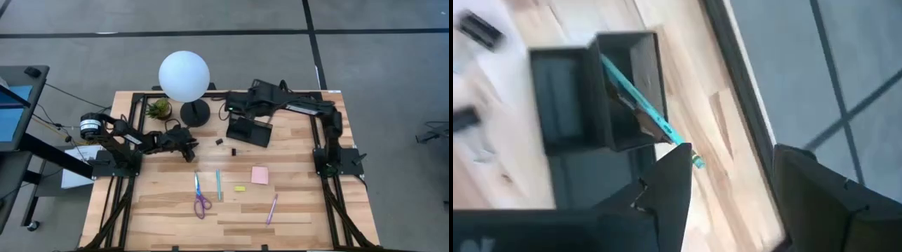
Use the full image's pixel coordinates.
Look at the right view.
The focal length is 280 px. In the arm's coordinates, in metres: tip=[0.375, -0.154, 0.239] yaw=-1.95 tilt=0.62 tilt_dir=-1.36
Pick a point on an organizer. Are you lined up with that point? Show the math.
Organizer: pixel (595, 87)
Where the gripper would land if lowered vertically: (611, 116)
Offset right in the picture ≈ -0.018 m
Offset up in the picture ≈ 0.031 m
Picture right, in the arm's axes = (cos(yaw), sin(yaw)) = (cos(-1.95), sin(-1.95)) = (-0.370, -0.929)
Picture up, in the arm's axes = (-sin(yaw), cos(yaw)) = (0.929, -0.370)
Move = offset right · picture right + offset up · picture up = -0.018 · (-0.370, -0.929) + 0.031 · (0.929, -0.370) = (0.035, 0.005) m
Target = tip + move = (0.375, -0.154) + (0.035, 0.005) = (0.410, -0.149) m
Length of the move = √(0.035² + 0.005²) = 0.035 m
Lined up (within 0.02 m)? 0.035 ≥ 0.02, so no
